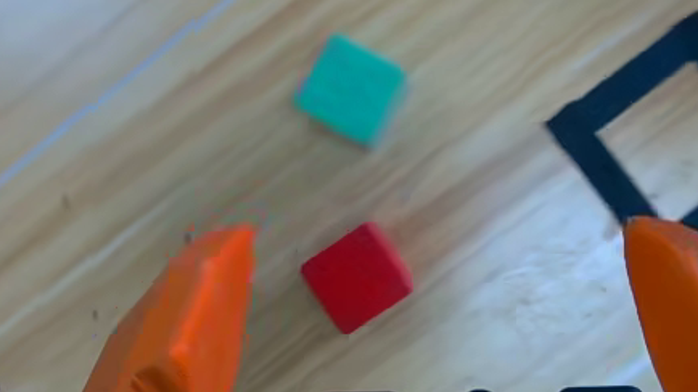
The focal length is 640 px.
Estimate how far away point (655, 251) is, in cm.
12.4
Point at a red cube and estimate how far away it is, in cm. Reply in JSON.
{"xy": [354, 277], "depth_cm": 29.9}
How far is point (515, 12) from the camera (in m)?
0.33
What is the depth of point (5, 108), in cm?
34.4
